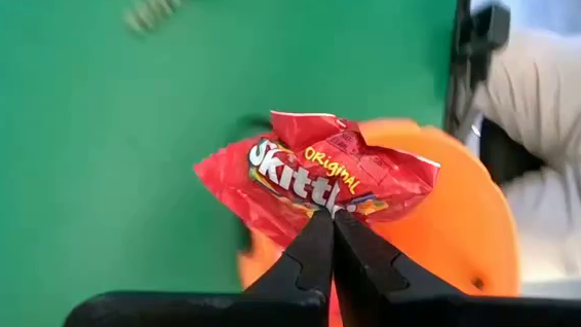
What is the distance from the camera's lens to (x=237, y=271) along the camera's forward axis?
287mm

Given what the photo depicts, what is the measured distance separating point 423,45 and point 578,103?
498mm

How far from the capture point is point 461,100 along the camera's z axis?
0.380 m

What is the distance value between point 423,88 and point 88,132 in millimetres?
334

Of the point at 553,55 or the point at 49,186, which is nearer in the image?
the point at 49,186

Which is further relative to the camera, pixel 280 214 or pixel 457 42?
pixel 457 42

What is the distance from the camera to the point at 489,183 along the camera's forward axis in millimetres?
212

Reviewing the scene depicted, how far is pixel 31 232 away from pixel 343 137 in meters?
0.249

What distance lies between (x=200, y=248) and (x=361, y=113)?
0.669 ft

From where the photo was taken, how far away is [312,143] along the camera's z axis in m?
0.125

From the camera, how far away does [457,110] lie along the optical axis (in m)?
0.379

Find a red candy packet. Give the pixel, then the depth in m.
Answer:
(316,174), 0.118 m

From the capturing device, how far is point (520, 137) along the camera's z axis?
747mm

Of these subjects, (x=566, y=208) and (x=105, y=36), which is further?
(x=566, y=208)

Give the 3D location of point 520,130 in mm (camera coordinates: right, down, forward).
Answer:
(510, -74, 734)

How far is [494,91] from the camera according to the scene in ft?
2.361

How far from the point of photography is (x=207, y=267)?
279 mm

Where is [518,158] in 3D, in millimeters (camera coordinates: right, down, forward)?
(544, -11, 788)
